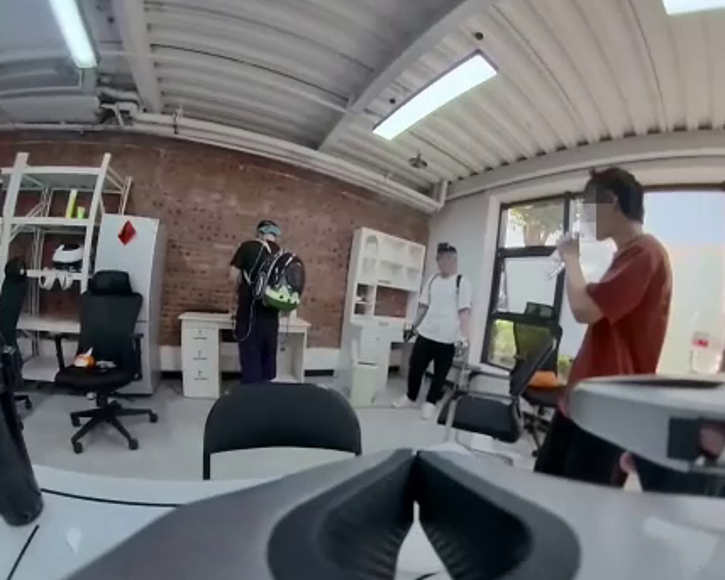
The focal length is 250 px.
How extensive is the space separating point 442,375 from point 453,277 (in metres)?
0.919

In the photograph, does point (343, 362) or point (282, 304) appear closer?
point (282, 304)

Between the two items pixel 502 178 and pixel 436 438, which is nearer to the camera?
pixel 436 438

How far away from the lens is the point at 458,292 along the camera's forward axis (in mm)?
2125

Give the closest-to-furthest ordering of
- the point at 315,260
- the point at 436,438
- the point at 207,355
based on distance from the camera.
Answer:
the point at 436,438, the point at 207,355, the point at 315,260

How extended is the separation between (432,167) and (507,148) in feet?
3.381

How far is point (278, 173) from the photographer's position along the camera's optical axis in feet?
9.578

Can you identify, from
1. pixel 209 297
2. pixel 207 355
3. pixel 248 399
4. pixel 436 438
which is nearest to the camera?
pixel 248 399

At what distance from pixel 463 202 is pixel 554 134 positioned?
1.576 m

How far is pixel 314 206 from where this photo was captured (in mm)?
3130

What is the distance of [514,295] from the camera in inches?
112.62

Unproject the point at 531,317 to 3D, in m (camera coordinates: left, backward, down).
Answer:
(-1.584, -2.077, 0.235)

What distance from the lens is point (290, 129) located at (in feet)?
9.297

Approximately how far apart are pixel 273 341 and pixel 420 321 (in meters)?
1.296

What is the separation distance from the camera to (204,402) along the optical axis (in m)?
2.032

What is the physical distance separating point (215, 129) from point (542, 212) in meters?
3.657

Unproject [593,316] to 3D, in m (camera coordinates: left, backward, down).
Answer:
(-0.663, -0.555, 0.058)

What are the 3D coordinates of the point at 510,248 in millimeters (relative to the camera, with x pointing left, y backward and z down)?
(-1869, -2934, -581)

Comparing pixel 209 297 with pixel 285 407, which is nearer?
pixel 285 407

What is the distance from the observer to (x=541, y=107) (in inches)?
65.54

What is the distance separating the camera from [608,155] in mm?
1619

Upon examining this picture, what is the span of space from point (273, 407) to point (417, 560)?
1.875 feet

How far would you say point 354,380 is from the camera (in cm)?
240.0
